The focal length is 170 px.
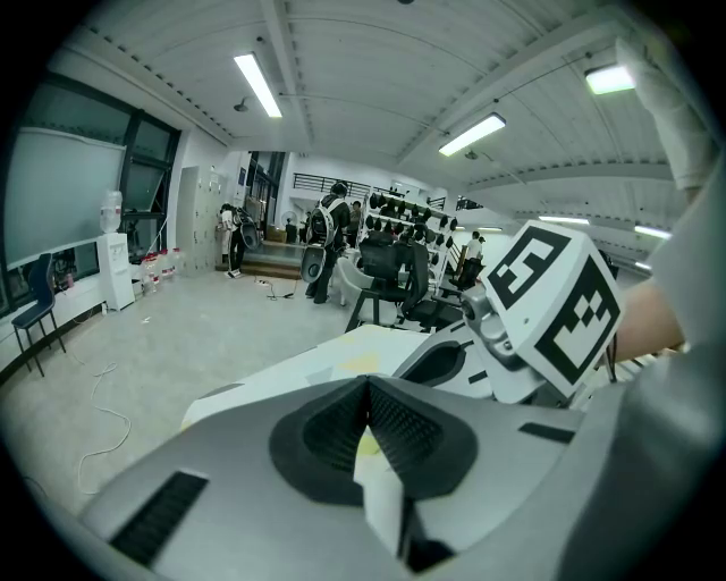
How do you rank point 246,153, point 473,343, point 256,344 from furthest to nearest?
point 246,153 > point 256,344 > point 473,343

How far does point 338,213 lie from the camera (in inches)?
71.79

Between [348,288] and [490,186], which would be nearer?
[348,288]

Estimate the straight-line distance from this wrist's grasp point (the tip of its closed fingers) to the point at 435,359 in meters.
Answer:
0.085

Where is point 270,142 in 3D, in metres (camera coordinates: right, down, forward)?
(-1.880, -3.041, 2.584)

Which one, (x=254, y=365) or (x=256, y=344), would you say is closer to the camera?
(x=254, y=365)

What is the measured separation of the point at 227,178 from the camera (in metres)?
2.464

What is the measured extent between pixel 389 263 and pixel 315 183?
15.198 feet

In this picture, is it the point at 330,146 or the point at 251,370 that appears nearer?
the point at 251,370

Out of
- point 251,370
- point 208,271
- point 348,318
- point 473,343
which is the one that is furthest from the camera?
point 208,271

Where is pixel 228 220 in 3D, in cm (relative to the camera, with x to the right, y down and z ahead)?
(-229.5, -120.7, 237.1)

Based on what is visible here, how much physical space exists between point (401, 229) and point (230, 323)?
3119 millimetres

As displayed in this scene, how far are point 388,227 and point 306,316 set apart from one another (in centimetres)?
222.1

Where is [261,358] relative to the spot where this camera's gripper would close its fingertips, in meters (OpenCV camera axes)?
(-0.805, 0.476, 1.075)

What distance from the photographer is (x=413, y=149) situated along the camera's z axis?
2397 millimetres

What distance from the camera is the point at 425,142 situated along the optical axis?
2094 millimetres

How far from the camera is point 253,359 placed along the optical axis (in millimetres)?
1148

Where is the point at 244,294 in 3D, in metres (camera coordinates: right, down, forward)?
(-1.643, 0.048, 2.106)

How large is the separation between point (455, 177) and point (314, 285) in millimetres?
3947

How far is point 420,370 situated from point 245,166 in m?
5.696

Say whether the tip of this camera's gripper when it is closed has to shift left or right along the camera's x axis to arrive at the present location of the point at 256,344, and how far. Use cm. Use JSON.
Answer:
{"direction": "left", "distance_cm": 92.1}

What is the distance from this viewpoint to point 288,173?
470.1cm

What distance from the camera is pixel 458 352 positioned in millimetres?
139

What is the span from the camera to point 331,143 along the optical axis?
284.3 centimetres

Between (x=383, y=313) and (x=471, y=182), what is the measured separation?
13.541ft

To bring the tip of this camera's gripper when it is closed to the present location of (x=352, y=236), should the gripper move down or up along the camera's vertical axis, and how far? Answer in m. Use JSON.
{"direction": "up", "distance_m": 1.319}

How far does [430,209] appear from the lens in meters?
3.131
